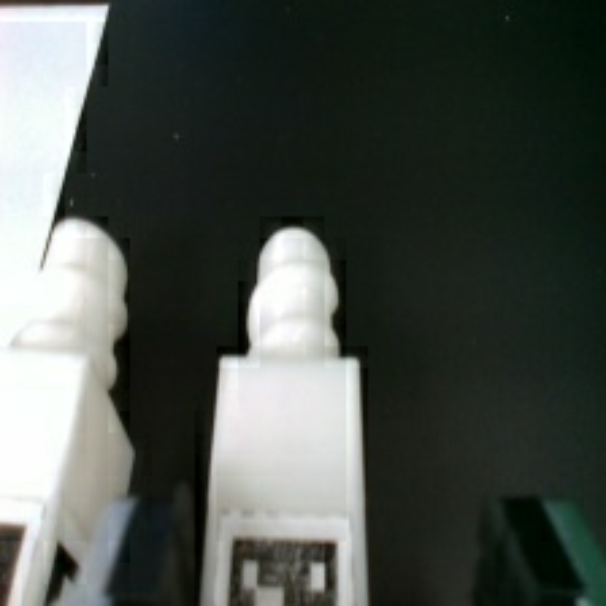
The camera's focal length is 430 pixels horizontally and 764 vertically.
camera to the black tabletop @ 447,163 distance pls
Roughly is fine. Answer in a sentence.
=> In camera coordinates, the black tabletop @ 447,163 has a depth of 152mm.
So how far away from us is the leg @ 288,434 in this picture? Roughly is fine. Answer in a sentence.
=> Measured from the camera, the leg @ 288,434 is 85mm away.
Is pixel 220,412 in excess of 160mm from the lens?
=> nope
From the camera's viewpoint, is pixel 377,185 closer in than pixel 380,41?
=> yep
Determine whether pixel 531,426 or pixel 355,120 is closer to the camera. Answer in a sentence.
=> Of pixel 531,426 and pixel 355,120, nearest the camera position is pixel 531,426.
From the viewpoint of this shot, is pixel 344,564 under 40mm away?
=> nope
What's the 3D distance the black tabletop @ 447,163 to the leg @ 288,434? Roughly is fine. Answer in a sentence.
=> The distance from the black tabletop @ 447,163 to the leg @ 288,434 is 95mm.
